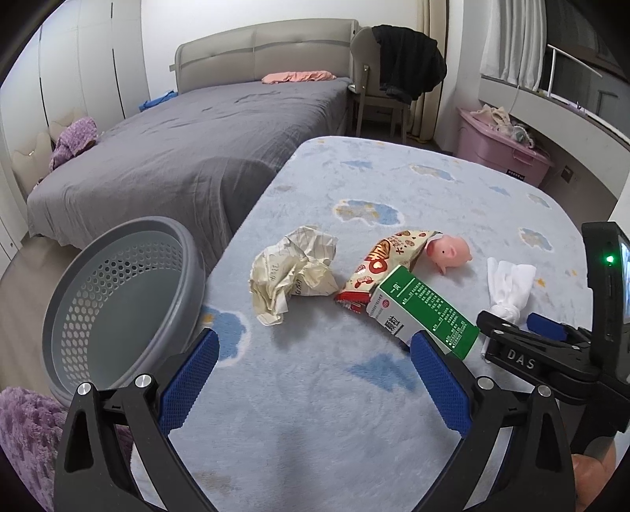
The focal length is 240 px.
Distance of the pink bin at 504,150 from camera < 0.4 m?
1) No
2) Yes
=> 1)
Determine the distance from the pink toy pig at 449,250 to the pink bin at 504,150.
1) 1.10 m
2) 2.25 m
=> 1)
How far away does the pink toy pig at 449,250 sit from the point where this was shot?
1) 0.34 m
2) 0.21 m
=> 2)
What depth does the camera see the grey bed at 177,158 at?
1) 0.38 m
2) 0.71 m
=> 1)
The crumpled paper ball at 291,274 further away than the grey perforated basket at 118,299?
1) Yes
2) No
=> 2)
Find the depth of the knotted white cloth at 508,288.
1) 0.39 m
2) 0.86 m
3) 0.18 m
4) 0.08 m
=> 3)
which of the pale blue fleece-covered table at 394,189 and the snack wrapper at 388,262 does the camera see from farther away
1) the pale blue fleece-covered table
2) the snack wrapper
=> 1)
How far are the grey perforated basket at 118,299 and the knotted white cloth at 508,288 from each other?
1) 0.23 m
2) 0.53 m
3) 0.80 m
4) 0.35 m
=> 2)
